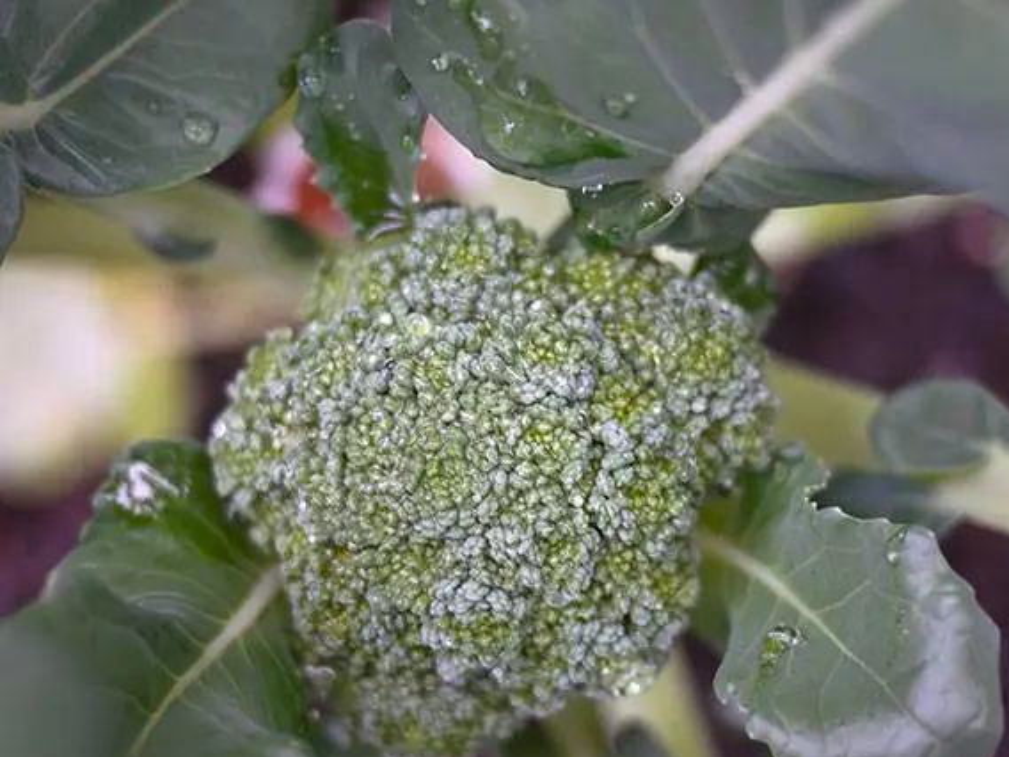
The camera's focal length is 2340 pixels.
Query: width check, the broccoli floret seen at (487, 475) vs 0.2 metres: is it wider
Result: nope
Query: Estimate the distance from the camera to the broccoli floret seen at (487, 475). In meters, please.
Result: approximately 0.459 metres
